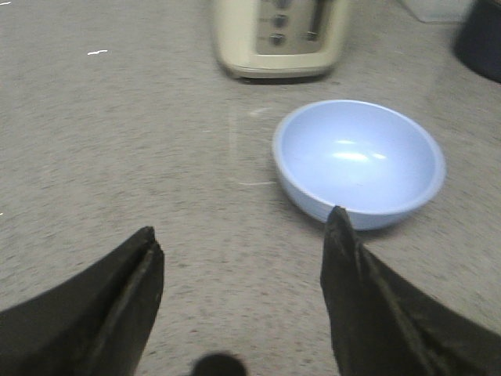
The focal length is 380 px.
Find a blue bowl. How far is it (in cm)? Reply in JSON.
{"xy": [357, 156], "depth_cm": 36.7}
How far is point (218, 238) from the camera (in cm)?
31.7
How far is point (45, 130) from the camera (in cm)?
39.9
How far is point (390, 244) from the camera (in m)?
0.319
